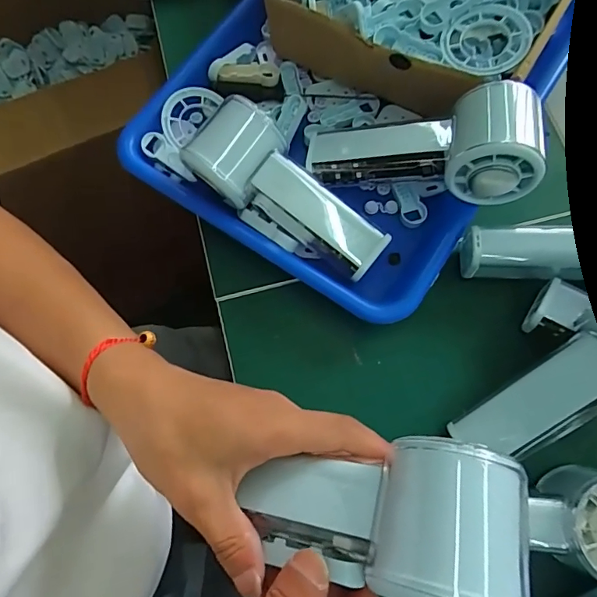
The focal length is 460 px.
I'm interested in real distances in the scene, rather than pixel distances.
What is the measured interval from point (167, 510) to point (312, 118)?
0.311 m

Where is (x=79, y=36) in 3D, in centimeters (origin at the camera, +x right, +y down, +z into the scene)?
(-37.9, -45.4, 78.9)

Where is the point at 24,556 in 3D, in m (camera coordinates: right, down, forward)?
(-0.125, 0.118, 0.208)

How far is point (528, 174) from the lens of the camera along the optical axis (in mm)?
281

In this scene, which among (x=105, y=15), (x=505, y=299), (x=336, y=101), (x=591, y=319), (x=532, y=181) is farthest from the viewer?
(x=105, y=15)

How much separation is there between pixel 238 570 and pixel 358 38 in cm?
31.8

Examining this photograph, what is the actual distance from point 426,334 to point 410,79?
179mm

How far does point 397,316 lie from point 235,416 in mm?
135

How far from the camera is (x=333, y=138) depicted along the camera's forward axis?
33.2 cm

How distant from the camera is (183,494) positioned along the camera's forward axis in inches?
8.08

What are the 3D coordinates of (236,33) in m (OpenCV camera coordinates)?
(-0.051, -0.217, 0.374)

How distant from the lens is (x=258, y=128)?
305 millimetres

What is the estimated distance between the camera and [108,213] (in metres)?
0.637

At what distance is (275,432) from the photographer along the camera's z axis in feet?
0.675

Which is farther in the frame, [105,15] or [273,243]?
[105,15]

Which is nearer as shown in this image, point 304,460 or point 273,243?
point 304,460

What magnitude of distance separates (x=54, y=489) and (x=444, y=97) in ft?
1.104

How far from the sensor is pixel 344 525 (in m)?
0.192

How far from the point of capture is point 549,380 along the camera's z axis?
0.868ft

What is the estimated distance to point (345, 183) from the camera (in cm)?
33.7

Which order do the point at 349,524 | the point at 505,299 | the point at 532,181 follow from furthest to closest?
the point at 505,299, the point at 532,181, the point at 349,524

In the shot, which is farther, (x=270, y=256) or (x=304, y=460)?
(x=270, y=256)

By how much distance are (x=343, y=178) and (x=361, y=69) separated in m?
0.082
